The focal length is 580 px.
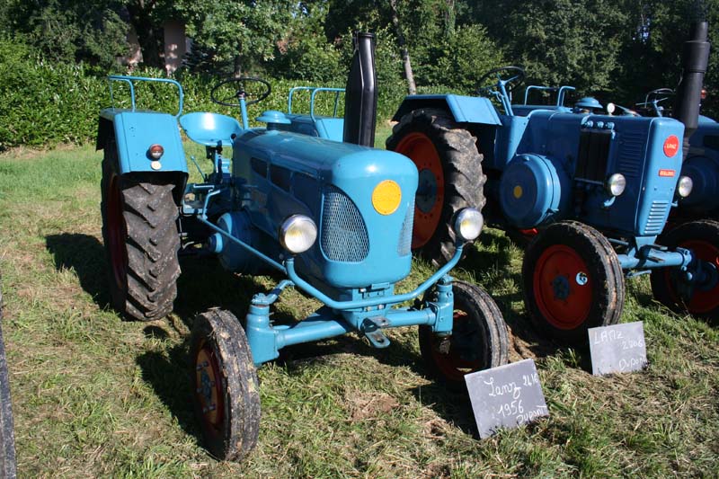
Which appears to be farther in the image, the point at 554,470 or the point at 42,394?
the point at 42,394

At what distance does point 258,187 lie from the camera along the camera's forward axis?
3.24 metres

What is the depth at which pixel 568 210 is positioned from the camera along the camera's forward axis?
4289mm

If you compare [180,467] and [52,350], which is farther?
[52,350]

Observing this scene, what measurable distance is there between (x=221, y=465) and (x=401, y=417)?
0.82 meters

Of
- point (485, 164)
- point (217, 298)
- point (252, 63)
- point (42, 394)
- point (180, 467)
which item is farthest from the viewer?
point (252, 63)

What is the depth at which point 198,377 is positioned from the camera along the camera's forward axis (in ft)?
8.25

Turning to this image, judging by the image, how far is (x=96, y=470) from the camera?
2.23 meters

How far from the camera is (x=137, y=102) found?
12.5 m

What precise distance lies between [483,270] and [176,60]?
25.2 metres

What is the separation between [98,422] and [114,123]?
73.1 inches

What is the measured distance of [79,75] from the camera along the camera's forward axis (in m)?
11.6

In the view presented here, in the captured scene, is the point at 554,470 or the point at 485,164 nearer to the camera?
the point at 554,470

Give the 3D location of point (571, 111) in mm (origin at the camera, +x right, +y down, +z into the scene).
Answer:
(1838, -1108, 5070)

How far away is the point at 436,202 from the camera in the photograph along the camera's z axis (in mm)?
4730

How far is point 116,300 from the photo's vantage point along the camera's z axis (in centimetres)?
368

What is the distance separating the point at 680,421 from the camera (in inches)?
107

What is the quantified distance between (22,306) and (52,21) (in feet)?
49.7

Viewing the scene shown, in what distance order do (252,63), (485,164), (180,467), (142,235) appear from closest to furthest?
(180,467)
(142,235)
(485,164)
(252,63)

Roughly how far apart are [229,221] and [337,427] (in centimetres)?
136

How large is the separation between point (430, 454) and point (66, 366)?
1.92 meters

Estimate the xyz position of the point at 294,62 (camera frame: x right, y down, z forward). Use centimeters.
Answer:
(-232, -631, 2080)

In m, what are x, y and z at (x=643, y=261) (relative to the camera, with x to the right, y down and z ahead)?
(1.81, 0.14, 3.72)
